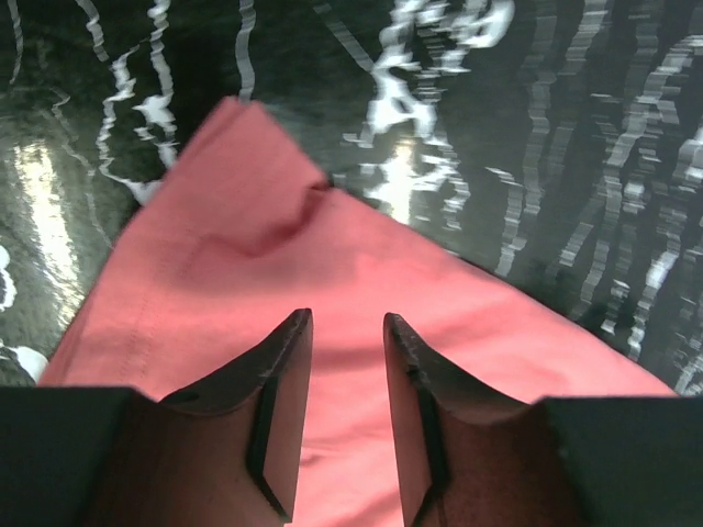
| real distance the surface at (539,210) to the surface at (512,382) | 4 inches. |
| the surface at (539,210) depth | 9 inches. |
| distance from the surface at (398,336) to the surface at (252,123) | 4 inches. |
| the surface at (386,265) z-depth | 8 inches. |
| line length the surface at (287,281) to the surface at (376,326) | 2 inches. |
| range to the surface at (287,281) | 7 inches. |
